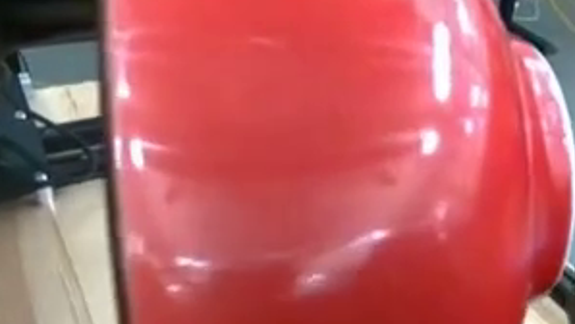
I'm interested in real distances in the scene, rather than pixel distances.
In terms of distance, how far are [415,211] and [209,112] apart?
0.03 meters

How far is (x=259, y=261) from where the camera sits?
2.67 inches

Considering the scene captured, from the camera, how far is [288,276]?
0.226 feet

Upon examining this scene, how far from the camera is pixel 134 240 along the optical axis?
0.06 metres

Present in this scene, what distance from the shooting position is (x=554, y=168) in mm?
92

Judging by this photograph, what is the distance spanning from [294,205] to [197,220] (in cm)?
1.1

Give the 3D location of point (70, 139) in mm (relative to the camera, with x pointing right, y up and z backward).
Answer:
(-197, 20, -605)

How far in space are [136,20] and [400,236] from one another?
1.49 inches

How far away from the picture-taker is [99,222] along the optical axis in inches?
20.71

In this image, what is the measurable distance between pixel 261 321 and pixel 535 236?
0.04 meters

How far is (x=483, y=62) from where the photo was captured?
8.3 cm

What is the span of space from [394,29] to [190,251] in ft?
0.12

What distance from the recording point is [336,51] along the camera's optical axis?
0.07 m

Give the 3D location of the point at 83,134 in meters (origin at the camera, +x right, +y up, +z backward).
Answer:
(-0.188, 0.025, -0.615)

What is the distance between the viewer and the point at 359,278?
71 millimetres

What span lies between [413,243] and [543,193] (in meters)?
0.03

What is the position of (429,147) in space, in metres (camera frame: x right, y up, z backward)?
(0.018, 0.002, -0.076)

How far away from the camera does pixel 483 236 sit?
0.251 feet
